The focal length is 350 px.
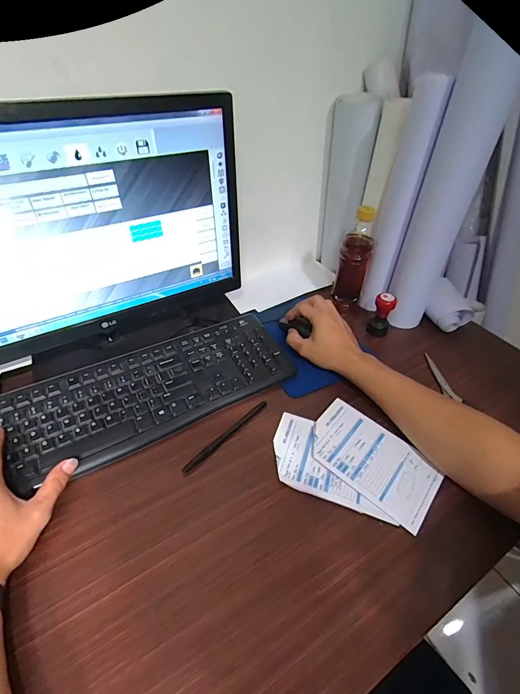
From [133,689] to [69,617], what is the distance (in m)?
0.086

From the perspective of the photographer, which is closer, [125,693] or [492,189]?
[125,693]

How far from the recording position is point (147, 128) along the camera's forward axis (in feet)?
1.315

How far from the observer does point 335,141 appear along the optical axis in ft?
2.058

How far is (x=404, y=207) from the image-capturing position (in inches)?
21.90

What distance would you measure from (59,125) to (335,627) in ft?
1.835

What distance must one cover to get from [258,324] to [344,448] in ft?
0.820

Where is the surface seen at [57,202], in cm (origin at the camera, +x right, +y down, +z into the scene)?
(-22.6, -16.1, 39.1)

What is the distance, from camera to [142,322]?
23.70 inches

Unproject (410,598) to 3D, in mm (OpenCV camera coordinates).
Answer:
(147, 245, 342)

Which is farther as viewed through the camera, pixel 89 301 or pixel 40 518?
pixel 89 301

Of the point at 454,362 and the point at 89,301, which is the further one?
the point at 454,362

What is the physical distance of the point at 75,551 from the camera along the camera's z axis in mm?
362

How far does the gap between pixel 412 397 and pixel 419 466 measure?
0.086 m

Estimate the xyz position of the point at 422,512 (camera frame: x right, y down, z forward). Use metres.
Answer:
(0.185, 0.189, 0.400)

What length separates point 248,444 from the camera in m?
0.452

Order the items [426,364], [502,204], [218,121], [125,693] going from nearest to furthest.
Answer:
[125,693]
[218,121]
[426,364]
[502,204]

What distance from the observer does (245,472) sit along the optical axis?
0.421m

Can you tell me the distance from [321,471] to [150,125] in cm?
45.4

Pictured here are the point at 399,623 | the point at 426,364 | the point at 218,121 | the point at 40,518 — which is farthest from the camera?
the point at 426,364

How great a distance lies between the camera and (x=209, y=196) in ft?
1.578

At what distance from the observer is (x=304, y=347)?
55.7cm

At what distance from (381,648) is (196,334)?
0.441m
